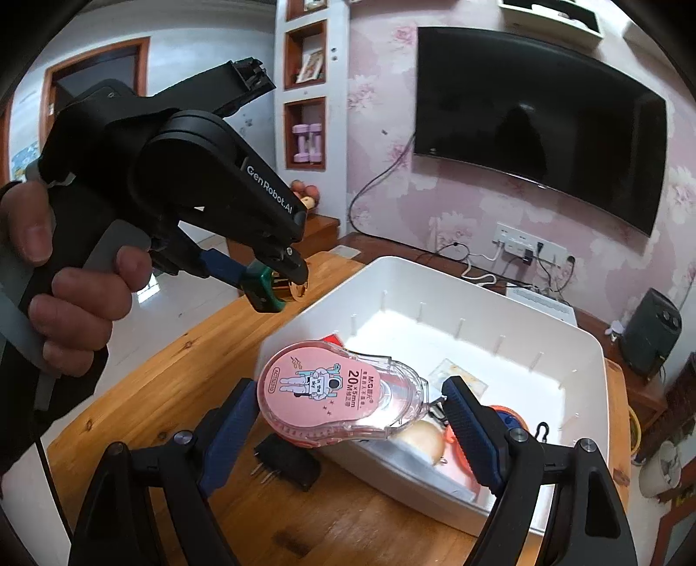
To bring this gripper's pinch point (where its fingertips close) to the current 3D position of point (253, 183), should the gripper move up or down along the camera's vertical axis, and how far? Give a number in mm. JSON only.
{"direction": "up", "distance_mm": 82}

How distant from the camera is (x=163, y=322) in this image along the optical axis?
1320 millimetres

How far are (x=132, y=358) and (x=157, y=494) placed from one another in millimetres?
1375

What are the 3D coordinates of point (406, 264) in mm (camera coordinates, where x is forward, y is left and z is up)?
(340, -69, 55)

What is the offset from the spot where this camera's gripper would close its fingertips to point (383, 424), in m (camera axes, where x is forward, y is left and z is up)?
(-0.039, -0.010, -0.006)

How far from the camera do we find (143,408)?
23.3cm

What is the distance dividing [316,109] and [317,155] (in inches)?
10.25

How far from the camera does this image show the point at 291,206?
11.1 centimetres

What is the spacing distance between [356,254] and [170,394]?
1011 millimetres

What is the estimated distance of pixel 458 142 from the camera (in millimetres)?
826

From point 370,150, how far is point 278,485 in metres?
1.274

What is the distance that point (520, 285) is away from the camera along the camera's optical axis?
98.7 cm

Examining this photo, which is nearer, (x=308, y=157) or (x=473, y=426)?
(x=473, y=426)

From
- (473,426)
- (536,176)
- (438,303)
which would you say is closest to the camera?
(473,426)

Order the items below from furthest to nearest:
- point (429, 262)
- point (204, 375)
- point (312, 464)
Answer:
point (429, 262), point (204, 375), point (312, 464)

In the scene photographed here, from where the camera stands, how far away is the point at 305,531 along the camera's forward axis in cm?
16.0

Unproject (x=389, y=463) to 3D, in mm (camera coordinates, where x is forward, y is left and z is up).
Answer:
(140, -22, -93)

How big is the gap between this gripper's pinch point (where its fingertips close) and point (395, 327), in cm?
24.1

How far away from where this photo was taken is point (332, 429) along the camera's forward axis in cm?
8.9

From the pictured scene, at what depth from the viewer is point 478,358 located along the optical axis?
0.314 meters

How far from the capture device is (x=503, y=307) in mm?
284

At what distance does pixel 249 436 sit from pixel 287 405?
0.586 ft

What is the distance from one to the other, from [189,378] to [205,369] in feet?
0.083

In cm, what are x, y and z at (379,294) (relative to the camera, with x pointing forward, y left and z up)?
(37.0, -3.8, 1.9)

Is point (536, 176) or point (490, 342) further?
point (536, 176)

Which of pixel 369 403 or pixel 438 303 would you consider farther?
pixel 438 303

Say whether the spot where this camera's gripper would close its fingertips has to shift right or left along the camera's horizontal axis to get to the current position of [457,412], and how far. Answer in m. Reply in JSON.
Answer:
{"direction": "right", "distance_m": 0.038}
